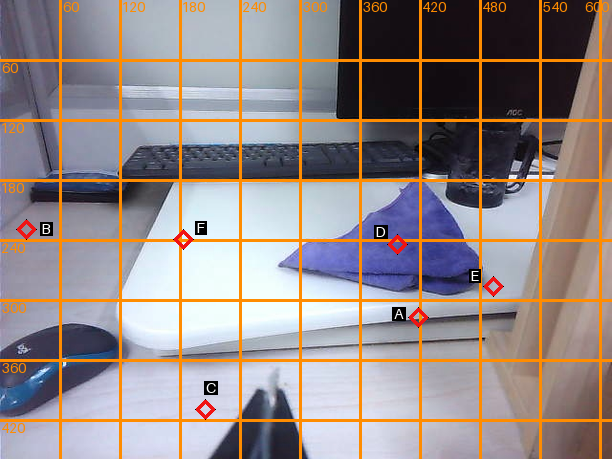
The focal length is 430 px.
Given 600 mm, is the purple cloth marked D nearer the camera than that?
Yes
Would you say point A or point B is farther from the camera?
Point B
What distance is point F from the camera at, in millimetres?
442 mm
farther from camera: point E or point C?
Point E
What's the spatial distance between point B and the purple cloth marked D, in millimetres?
483 mm
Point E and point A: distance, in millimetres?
79 mm
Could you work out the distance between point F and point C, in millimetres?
182 mm
